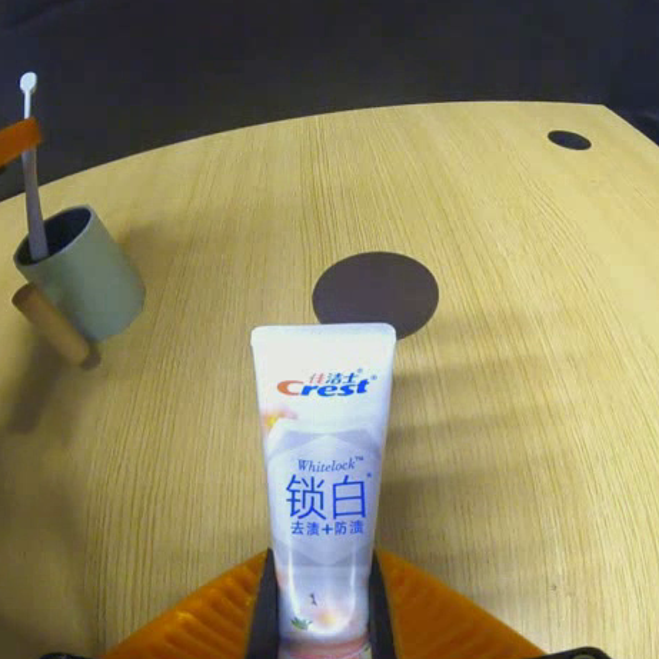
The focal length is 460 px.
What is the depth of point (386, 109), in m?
0.500
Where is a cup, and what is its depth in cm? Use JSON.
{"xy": [87, 279], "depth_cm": 30.6}
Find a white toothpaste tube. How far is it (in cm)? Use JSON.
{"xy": [322, 362], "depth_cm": 11.0}
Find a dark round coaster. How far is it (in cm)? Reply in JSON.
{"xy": [373, 286], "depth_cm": 33.1}
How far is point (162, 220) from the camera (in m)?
0.444
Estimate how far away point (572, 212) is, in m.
0.344
